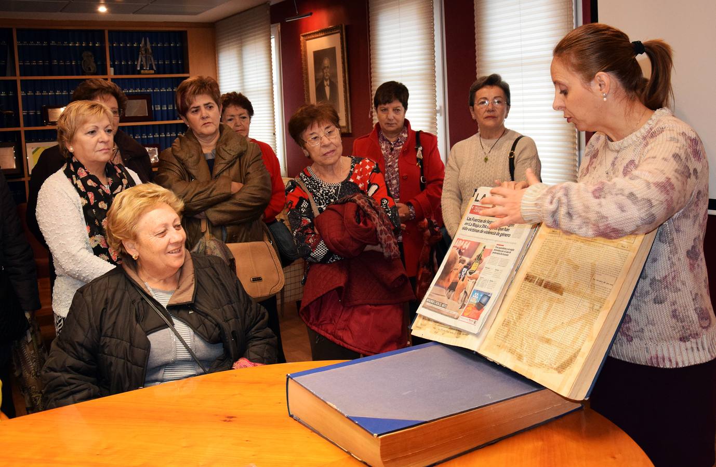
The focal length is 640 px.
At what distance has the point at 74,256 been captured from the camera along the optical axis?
2.46 meters

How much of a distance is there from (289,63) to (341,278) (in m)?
5.66

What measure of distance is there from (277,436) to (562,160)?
3.72 m

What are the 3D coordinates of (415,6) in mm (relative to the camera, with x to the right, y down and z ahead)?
(501, -1982, 5578)

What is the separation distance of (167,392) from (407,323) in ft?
4.68

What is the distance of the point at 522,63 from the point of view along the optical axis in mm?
4641

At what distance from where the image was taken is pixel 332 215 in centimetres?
249

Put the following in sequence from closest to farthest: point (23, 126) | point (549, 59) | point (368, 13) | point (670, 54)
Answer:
point (670, 54) → point (549, 59) → point (368, 13) → point (23, 126)

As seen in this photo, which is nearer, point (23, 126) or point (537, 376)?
point (537, 376)

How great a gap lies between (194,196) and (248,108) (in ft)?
5.30

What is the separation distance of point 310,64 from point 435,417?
6.50 metres

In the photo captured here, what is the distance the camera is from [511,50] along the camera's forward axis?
4.71m

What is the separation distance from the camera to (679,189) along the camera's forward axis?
1.19 meters

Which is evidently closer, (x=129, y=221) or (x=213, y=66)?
(x=129, y=221)

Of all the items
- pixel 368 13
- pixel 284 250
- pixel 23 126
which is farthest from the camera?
pixel 23 126

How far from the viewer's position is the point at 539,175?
3164mm

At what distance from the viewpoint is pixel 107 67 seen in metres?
8.12

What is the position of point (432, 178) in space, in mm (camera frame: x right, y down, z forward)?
(436, -324, 3742)

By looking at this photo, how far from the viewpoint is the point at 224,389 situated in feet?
4.72

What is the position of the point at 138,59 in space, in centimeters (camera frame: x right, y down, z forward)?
(-285, -226, 833)

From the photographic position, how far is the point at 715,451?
149 centimetres

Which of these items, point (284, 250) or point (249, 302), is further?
point (284, 250)

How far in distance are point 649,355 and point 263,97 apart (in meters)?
7.40
